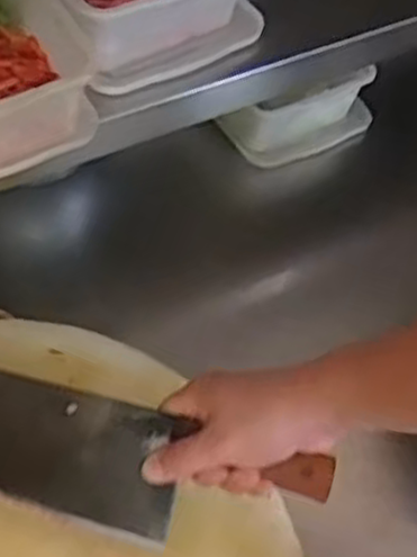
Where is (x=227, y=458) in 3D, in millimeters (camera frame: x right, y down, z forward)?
(12, 127, 604)

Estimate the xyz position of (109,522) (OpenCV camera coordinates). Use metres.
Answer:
(-0.075, 0.181, 0.628)

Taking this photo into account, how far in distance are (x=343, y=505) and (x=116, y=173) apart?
17.11 inches

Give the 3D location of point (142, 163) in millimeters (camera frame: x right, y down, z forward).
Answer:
(-77, -132, 954)

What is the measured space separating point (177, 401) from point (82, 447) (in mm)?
79

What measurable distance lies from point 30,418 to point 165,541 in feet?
0.446

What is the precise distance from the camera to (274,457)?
0.605m

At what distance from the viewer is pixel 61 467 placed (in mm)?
630

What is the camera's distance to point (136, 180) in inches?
37.99

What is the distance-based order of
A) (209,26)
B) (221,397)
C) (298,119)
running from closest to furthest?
(221,397)
(209,26)
(298,119)

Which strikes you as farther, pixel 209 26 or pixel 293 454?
pixel 209 26

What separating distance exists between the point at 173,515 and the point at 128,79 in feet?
1.154

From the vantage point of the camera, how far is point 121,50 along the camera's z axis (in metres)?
0.669

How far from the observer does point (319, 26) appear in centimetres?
107.9

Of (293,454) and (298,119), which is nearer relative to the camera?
(293,454)

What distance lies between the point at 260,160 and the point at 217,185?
0.058 meters

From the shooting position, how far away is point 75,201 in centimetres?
96.6

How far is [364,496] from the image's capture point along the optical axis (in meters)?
0.788

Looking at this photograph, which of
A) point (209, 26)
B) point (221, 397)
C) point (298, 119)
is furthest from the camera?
point (298, 119)

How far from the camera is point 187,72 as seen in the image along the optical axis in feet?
2.320

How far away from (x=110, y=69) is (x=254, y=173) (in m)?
0.335

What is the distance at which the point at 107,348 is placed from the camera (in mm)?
727
